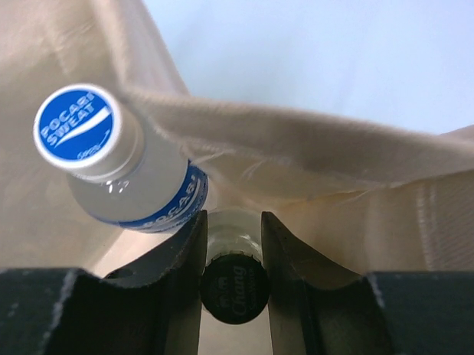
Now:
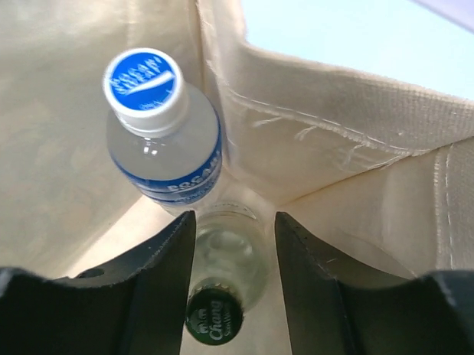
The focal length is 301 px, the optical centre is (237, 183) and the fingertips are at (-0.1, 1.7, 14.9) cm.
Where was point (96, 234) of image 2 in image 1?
[95, 257]
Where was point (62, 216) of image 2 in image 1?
[49, 251]
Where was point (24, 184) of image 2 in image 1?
out of view
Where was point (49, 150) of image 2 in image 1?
[17, 189]
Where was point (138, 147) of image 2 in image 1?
[103, 189]
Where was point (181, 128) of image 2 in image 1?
[141, 160]
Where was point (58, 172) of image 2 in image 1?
[34, 209]
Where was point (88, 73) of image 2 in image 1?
[31, 108]
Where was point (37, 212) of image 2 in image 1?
[20, 252]
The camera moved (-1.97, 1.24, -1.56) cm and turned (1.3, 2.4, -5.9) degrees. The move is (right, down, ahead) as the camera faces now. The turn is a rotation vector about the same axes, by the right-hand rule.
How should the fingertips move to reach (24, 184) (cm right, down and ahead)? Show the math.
In image 1: out of view, so can't triangulate
Depth ≈ 17.7 cm
Right of the camera ≈ -12.7 cm
Down from the camera ≈ 0.0 cm
From the fingertips = (right, down, depth) - fingertips = (-12.7, 0.0, 17.7) - (-0.1, 1.7, 14.9) = (-12.6, -1.7, 2.8) cm
Between the fingers? no
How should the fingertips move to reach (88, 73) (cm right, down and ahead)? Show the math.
In image 1: (31, 108)
Lens distortion: small
Without the rotation = (31, 108) rotated by (-1.3, -2.4, 5.9) degrees = (22, 91)
Disparity in x = 22 - 88 = -66 px
Pixels from centre = 22 - 237 = -215 px
Depth = (focal length × move right - pixels from centre × move ahead) / disparity = (301 × (-1.97) - (-215) × (-1.56)) / (-66) = (-592.97 - 335.4) / (-66) = -928.37 / (-66) = 14.1 cm
Right of the camera ≈ -7.1 cm
Down from the camera ≈ -5.3 cm
From the fingertips = (right, down, depth) - fingertips = (-7.1, -5.3, 14.1) - (-0.1, 1.7, 14.9) = (-7.0, -7.0, -0.8) cm
Between the fingers? no
